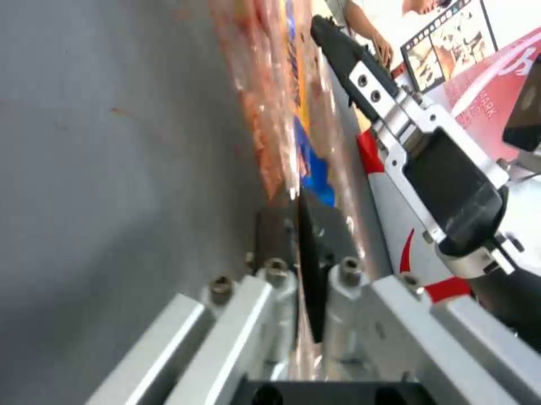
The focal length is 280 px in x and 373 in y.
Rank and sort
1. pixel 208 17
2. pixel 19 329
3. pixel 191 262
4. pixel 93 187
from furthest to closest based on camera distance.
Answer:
pixel 208 17
pixel 191 262
pixel 93 187
pixel 19 329

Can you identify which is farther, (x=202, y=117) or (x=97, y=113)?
(x=202, y=117)

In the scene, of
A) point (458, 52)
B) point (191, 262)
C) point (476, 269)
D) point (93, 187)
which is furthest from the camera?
point (458, 52)

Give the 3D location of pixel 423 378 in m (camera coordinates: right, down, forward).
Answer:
(0.035, 0.030, 0.063)

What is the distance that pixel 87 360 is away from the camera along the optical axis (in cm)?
8.3

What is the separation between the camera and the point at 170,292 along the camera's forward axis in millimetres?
111

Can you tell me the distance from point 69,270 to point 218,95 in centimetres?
11.9

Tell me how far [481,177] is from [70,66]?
0.635 ft

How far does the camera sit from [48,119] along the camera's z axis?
3.73 inches

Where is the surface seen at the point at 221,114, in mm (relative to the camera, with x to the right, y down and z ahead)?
(-31, -43, 175)

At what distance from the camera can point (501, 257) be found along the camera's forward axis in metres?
0.14

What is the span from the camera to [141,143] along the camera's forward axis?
0.399 ft

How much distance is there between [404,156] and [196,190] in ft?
0.39

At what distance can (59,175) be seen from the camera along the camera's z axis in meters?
0.09

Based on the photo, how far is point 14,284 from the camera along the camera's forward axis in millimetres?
75

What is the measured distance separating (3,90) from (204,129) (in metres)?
0.09

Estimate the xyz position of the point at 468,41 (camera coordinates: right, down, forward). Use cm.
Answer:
(97.1, -59.7, 133.1)

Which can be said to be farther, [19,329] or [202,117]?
[202,117]

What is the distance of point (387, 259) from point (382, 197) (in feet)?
0.23

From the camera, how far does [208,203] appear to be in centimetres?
14.2

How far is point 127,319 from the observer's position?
9.5cm

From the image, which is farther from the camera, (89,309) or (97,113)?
(97,113)

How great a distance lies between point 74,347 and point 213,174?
8.8cm
